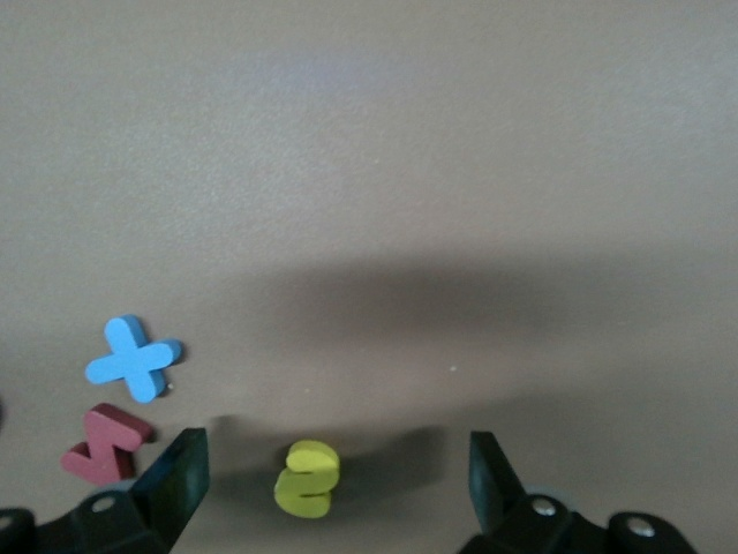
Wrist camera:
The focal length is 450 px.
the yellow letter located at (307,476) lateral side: left
